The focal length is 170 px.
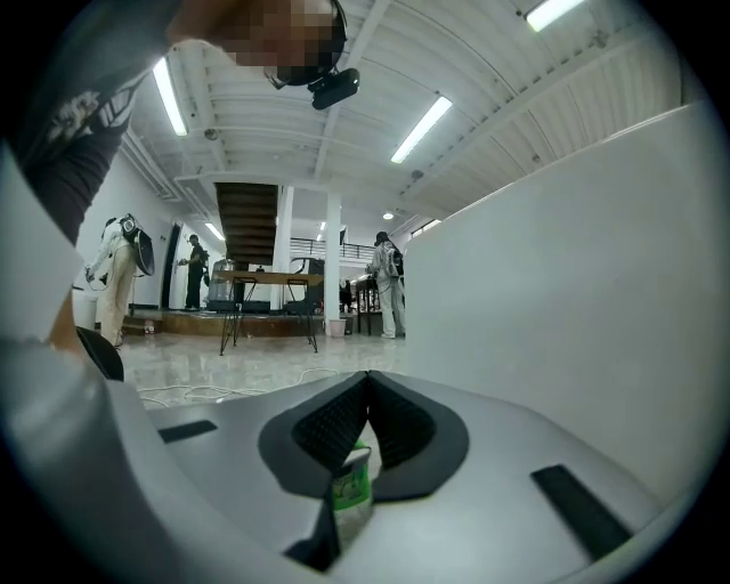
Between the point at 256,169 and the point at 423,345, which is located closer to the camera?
the point at 423,345

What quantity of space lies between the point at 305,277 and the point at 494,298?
164.0cm

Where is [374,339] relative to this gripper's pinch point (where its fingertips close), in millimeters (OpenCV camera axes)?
(122, 652, 2222)

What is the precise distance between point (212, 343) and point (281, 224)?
2377 millimetres

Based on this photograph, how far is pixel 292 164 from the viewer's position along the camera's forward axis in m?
2.591

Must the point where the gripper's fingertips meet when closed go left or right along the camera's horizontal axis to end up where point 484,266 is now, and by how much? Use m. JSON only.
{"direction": "right", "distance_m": 0.160}

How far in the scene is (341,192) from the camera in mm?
3078

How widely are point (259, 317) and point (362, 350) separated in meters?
1.671

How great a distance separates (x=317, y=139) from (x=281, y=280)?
2262mm

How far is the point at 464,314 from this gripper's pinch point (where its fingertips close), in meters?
0.188

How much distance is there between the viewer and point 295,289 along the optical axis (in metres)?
3.035

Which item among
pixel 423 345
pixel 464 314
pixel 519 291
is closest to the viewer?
pixel 519 291

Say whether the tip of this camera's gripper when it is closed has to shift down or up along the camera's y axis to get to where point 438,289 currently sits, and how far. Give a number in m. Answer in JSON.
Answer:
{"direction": "up", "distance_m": 0.052}

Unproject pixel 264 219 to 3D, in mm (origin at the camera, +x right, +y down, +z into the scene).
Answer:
(-2335, -1577, 3443)

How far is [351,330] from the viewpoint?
2875 millimetres

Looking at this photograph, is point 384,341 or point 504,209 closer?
point 504,209

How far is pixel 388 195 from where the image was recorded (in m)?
3.502

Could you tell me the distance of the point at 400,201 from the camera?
3625 mm

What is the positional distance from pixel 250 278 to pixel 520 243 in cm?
192.1

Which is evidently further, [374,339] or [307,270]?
[307,270]

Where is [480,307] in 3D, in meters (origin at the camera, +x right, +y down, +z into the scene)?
(0.149, 0.025, 0.200)

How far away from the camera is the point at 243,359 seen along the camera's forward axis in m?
1.232

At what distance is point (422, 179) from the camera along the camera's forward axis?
294.5 centimetres

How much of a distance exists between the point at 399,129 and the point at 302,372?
318.4cm

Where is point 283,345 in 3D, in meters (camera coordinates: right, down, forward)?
(-0.992, 0.676, 1.890)

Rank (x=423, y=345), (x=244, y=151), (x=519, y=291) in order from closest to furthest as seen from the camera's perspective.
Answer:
(x=519, y=291), (x=423, y=345), (x=244, y=151)

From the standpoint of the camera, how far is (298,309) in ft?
9.122
